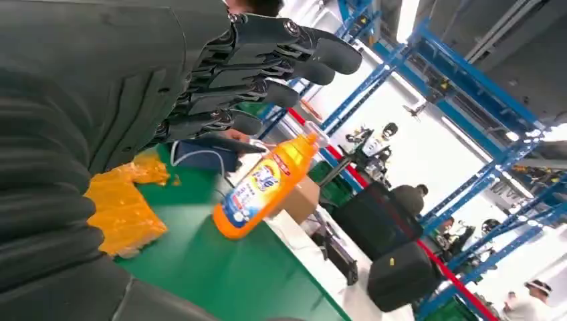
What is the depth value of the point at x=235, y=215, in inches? Around 23.0 in
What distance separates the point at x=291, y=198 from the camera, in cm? Around 81.2 cm
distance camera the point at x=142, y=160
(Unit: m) Around 0.566 m
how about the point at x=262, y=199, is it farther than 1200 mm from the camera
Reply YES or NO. NO
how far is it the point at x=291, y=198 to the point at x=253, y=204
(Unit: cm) Around 25.0 cm
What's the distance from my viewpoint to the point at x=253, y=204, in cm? Around 57.5 cm
